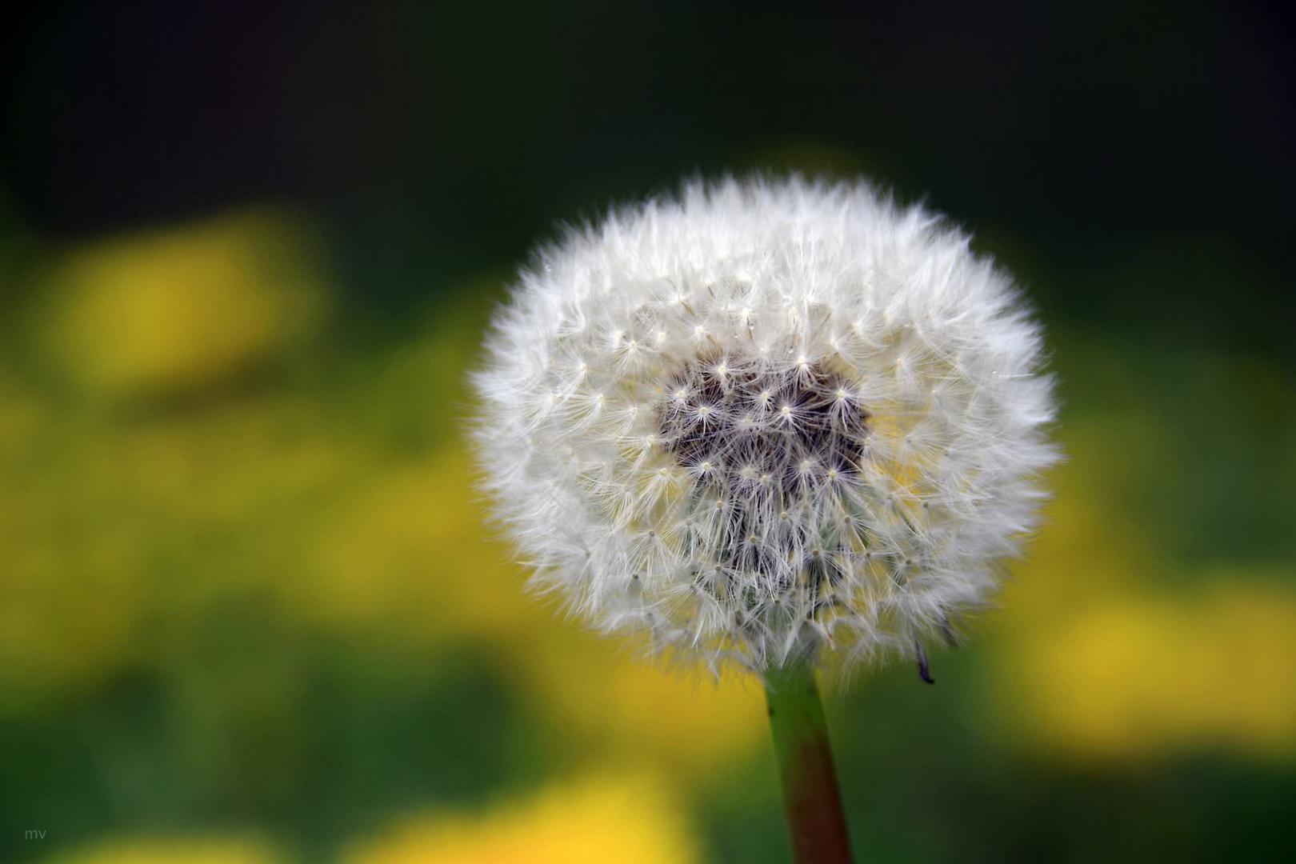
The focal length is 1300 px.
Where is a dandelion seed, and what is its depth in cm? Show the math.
Pixel: (767, 425)
Endpoints: (484, 410), (1047, 441)
Size in pixels = sqrt((1047 - 484)^2 + (441 - 410)^2) = 564 px
True size: about 4.5 cm
Distance from the camera = focal length * true size / size in pixels = 1300 * 4.5 / 564 = 10.4 cm
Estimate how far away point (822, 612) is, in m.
0.102
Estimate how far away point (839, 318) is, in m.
0.102
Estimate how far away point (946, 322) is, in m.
0.105
